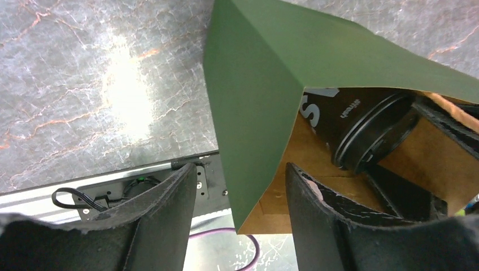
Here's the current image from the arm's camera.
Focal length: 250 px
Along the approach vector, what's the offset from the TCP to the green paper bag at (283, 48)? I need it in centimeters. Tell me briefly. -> Roughly 5.6 cm.
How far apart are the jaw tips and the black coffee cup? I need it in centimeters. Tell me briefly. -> 10.6 cm, roughly.
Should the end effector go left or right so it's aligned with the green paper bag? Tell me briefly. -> Hmm, right.
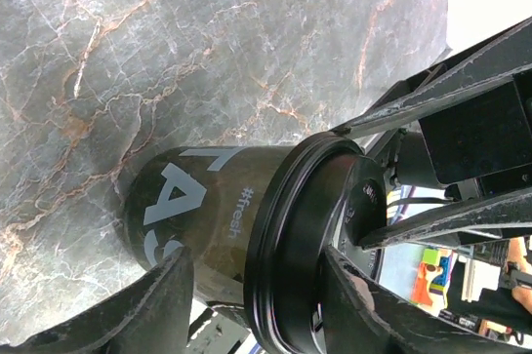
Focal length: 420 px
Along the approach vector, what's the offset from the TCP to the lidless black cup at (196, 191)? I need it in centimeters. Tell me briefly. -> Roughly 2.8 cm.
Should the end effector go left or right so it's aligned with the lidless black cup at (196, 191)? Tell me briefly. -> Hmm, left.
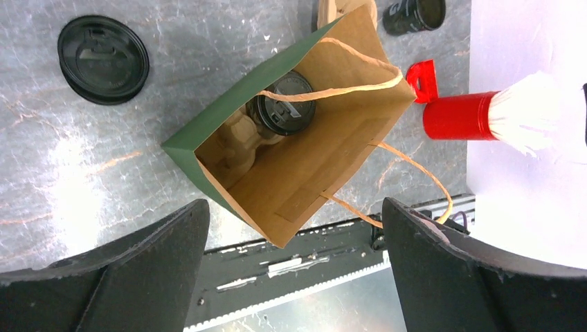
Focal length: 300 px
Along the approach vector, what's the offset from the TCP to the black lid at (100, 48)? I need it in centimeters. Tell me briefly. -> Roughly 25.3 cm.
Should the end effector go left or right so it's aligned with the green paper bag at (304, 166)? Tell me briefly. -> Hmm, right.
